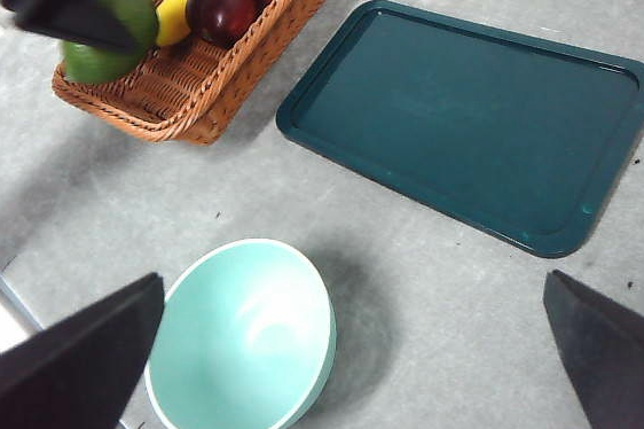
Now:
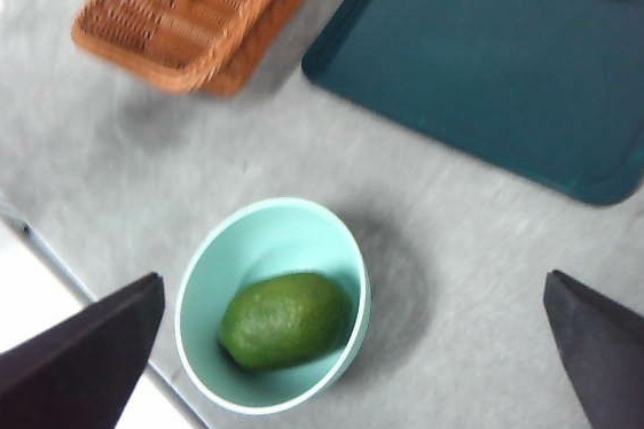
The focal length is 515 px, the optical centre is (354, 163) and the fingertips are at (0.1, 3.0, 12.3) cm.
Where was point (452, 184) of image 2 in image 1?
[415, 234]
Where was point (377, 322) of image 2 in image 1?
[341, 371]
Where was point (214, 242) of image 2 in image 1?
[186, 281]
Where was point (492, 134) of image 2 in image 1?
[453, 188]
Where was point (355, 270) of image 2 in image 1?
[322, 316]
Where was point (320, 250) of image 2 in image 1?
[289, 293]
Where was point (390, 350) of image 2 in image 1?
[353, 400]
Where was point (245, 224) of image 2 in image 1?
[217, 263]
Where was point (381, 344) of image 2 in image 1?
[344, 394]
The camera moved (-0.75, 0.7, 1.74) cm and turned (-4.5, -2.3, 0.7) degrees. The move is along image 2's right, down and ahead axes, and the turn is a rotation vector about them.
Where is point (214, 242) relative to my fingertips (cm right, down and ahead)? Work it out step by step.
In image 1: (186, 281)
Lens distortion: small
Corrected for the turn = (186, 281) rotated by (4.5, 2.3, -0.7) degrees = (212, 240)
Parallax in x = 212 - 214 = -2 px, too small to triangulate
Depth ~ 32.4 cm
Right of the camera = (x - centre x) * depth / focal length = (214 - 354) * 32.4 / 515 = -8.8 cm
Down from the camera = (y - centre y) * depth / focal length = (242 - 163) * 32.4 / 515 = 5.0 cm
Offset = (right, down, depth) - fingertips = (-8.8, 5.0, 32.4) - (0.1, 3.0, 12.3) = (-8.9, 2.0, 20.1) cm
Between the fingers? no
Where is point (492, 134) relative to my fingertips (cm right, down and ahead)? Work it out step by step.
In image 1: (453, 188)
Lens distortion: small
Corrected for the turn = (453, 188) rotated by (4.5, 2.3, -0.7) degrees = (475, 146)
Parallax in x = 475 - 492 = -17 px
Pixels from centre = 475 - 354 = 121 px
Depth = (focal length * move right - pixels from centre * move ahead) / parallax = (515 * (-0.75) - 121 * 1.74) / (-17) = (-386.25 - 210.54) / (-17) = -596.79 / (-17) = 35.1 cm
Right of the camera = (x - centre x) * depth / focal length = (492 - 354) * 35.1 / 515 = 9.4 cm
Down from the camera = (y - centre y) * depth / focal length = (134 - 163) * 35.1 / 515 = -2.0 cm
Offset = (right, down, depth) - fingertips = (9.4, -2.0, 35.1) - (0.1, 3.0, 12.3) = (9.3, -5.0, 22.8) cm
Between the fingers? no
